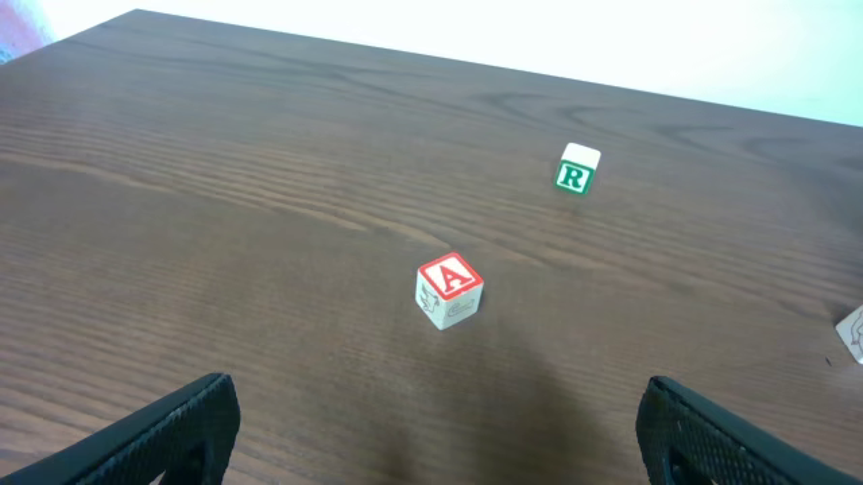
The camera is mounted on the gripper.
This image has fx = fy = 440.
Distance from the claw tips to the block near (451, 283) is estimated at 16.6cm.
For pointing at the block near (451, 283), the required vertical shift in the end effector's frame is down.
